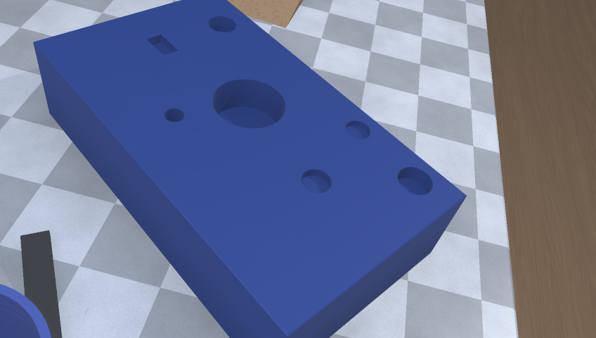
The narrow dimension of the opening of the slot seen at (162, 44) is 0.01 meters.
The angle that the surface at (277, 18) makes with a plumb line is 79 deg.
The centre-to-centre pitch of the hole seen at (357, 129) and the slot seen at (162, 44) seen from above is 0.11 meters.
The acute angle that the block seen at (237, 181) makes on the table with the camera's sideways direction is 48 deg.
